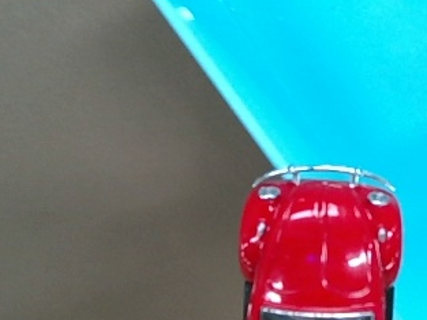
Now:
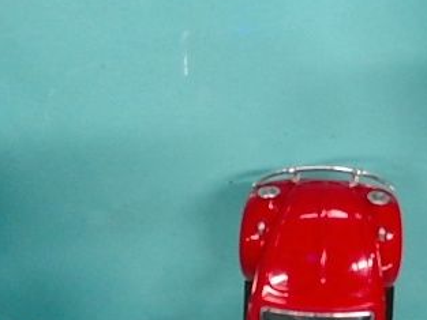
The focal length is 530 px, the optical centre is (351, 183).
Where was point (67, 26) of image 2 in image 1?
[399, 23]
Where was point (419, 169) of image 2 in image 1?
out of view
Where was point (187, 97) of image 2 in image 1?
out of view
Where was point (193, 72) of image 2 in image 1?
out of view
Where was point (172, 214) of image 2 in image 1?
out of view
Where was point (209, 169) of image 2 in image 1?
out of view
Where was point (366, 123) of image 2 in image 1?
out of view
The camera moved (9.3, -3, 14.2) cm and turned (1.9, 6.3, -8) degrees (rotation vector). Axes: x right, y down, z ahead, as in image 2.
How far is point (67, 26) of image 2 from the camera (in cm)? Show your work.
In image 1: (399, 23)
Lens distortion: small
Corrected for the turn = (399, 23) rotated by (-1.9, -6.3, 8) degrees = (361, 47)
Shift in x = 361 - 67 = 294 px
Pixels from centre = 361 - 351 = 10 px
Depth = (focal length * move right - pixels from centre * move ahead) / shift = (530 * 9.3 - 10 * 14.2) / 294 = (4929 - 142) / 294 = 4787 / 294 = 16.3 cm
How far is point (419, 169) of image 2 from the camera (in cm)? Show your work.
In image 1: out of view, so can't triangulate
Depth ≈ 19.5 cm
